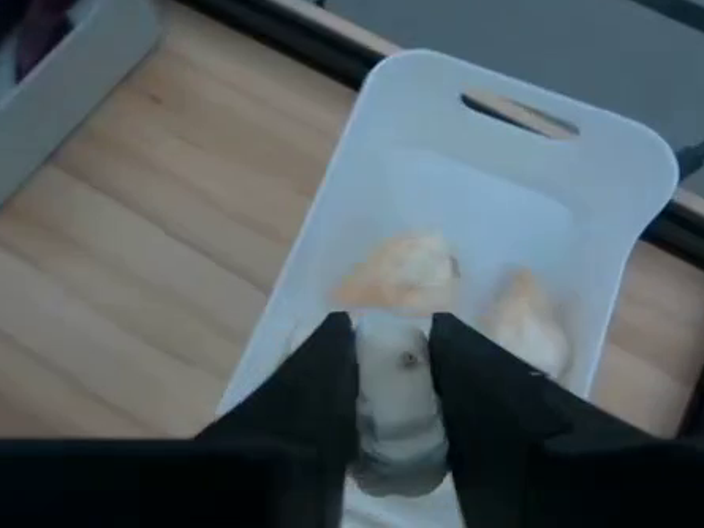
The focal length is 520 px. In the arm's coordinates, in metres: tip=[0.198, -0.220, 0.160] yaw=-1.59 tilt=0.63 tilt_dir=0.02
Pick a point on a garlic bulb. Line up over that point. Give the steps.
Garlic bulb: pixel (393, 418)
Spot straight below the gripper: (396, 335)
Offset right in the image: about -0.002 m
Offset up in the image: about -0.016 m
Image right, in the arm's axes = (cos(yaw), sin(yaw)) = (cos(-1.59), sin(-1.59)) = (-0.019, -1.000)
Image up, in the arm's axes = (-sin(yaw), cos(yaw)) = (1.000, -0.019)
Move = offset right * image right + offset up * image up = -0.002 * (-0.019, -1.000) + (-0.016) * (1.000, -0.019) = (-0.016, 0.002) m
New position = tip + move = (0.198, -0.220) + (-0.016, 0.002) = (0.182, -0.218) m
Length of the move = sqrt((-0.016)^2 + 0.002^2) = 0.016 m
Lined up before the move (within 0.02 m)? 0.016 < 0.02, so yes
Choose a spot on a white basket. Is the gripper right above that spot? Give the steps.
White basket: pixel (627, 165)
Spot straight below the gripper: (396, 335)
Offset right in the image: about 0.111 m
Offset up in the image: about 0.085 m
Image right, in the arm's axes = (cos(yaw), sin(yaw)) = (cos(-1.59), sin(-1.59)) = (-0.019, -1.000)
Image up, in the arm's axes = (-sin(yaw), cos(yaw)) = (1.000, -0.019)
Move = offset right * image right + offset up * image up = 0.111 * (-0.019, -1.000) + 0.085 * (1.000, -0.019) = (0.083, -0.113) m
New position = tip + move = (0.198, -0.220) + (0.083, -0.113) = (0.281, -0.333) m
Length of the move = sqrt(0.083^2 + (-0.113)^2) = 0.140 m
Lined up (within 0.02 m)? 0.140 >= 0.02, so no
